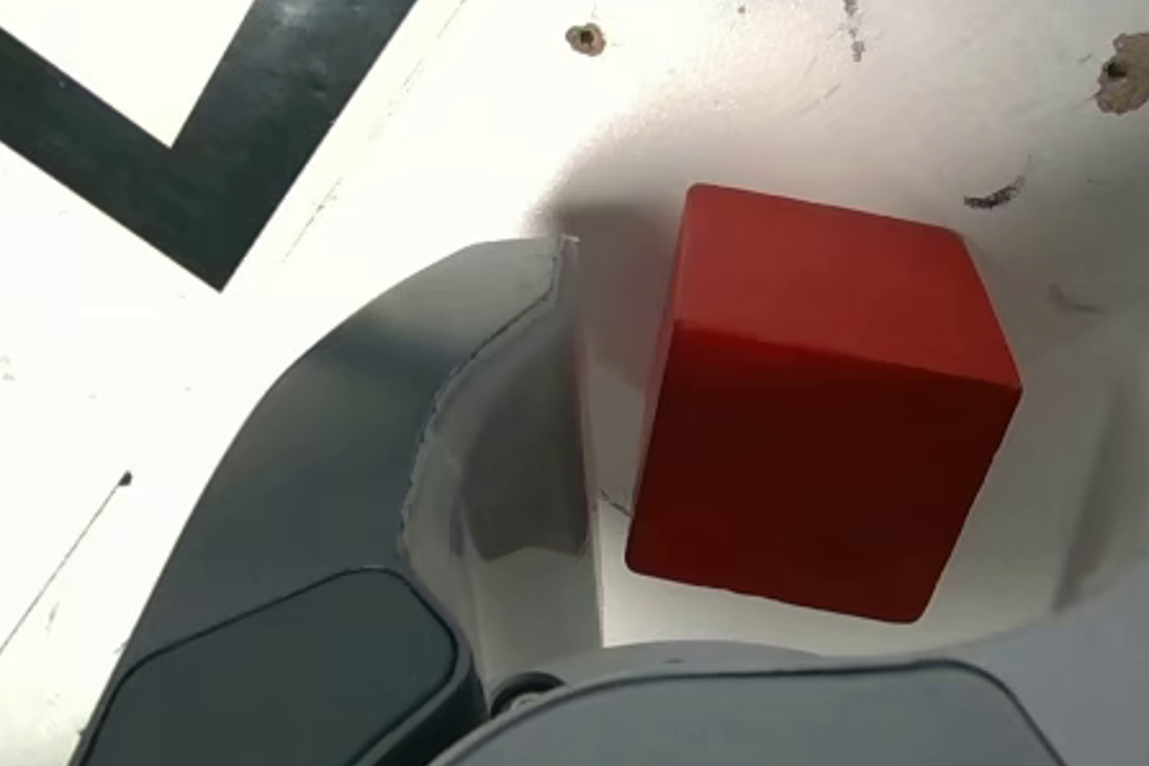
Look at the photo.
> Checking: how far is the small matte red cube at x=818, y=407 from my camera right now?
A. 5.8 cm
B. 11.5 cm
B. 11.5 cm
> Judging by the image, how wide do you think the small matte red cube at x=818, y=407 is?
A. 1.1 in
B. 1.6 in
B. 1.6 in
